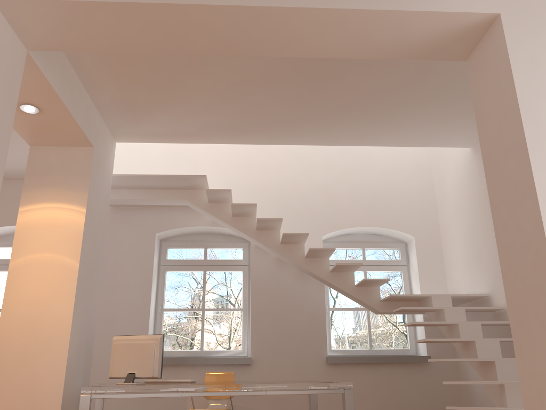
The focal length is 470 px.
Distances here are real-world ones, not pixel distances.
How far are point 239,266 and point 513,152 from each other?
448 cm

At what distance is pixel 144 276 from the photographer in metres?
6.28

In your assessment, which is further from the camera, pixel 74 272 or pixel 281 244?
pixel 281 244

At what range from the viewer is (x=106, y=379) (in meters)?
5.84

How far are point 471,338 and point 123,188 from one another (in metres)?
4.29

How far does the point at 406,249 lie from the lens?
22.8ft

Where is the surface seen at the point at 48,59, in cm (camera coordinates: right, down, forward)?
(-174, -113, 367)

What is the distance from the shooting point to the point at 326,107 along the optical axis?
15.9 ft

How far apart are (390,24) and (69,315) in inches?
140

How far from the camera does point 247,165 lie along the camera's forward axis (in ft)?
22.6

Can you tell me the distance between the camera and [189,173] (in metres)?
6.79

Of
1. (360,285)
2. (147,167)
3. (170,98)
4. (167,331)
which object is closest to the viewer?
(170,98)

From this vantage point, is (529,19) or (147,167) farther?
(147,167)

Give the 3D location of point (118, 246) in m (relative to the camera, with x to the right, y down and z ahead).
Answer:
(-2.09, 0.56, 6.39)

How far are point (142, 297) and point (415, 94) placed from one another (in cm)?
416

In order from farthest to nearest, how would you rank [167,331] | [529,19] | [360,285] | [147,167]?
[167,331] > [147,167] > [360,285] > [529,19]

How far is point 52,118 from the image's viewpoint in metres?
4.22

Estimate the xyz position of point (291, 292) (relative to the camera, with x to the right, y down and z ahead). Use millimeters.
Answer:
(252, 1163, 6307)

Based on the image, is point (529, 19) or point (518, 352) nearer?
point (518, 352)

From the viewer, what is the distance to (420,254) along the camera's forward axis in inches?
259

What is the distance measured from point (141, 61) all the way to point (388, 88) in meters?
2.29

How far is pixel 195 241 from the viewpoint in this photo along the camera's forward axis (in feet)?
22.4

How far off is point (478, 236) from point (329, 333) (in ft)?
7.66
